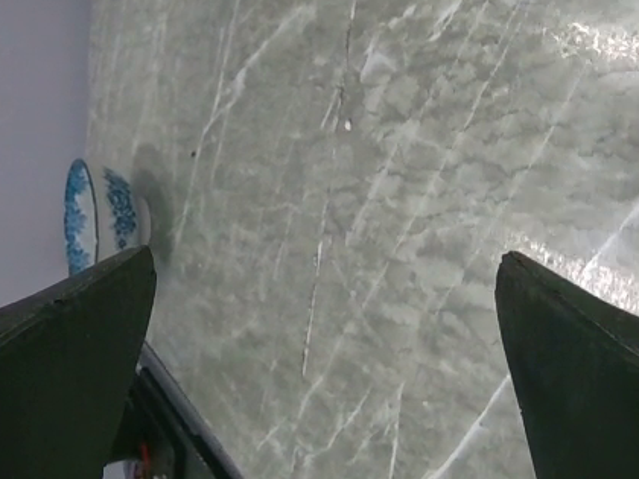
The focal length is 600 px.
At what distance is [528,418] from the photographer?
0.408 ft

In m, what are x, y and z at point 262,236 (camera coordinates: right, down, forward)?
(-0.036, -0.002, 0.378)

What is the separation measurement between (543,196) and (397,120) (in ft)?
0.27

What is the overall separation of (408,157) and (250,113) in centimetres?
15.1

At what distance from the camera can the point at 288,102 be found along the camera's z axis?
34.2 cm

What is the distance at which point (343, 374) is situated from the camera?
318mm

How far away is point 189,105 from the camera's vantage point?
46.0 centimetres

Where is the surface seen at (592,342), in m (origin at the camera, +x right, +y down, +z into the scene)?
(0.041, 0.016, 0.090)

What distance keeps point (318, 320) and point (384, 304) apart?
5.8 cm

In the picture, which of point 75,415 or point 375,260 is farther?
point 375,260

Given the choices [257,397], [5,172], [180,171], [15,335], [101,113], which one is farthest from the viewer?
[5,172]

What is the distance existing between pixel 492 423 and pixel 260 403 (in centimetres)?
19.2

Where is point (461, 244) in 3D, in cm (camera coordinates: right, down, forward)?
(5.8, 0.2, 24.2)

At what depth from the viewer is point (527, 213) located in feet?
0.70

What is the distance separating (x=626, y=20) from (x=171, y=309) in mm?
427

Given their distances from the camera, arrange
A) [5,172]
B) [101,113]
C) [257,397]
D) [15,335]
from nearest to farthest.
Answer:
[15,335]
[257,397]
[101,113]
[5,172]

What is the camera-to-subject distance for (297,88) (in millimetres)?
333

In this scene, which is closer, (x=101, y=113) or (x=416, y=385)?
(x=416, y=385)

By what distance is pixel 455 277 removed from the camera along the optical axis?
24.6cm

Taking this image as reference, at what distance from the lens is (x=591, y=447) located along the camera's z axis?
3.65 inches

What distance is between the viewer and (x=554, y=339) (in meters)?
0.11

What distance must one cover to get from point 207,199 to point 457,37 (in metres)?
0.26

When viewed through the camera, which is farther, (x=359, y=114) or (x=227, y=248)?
(x=227, y=248)
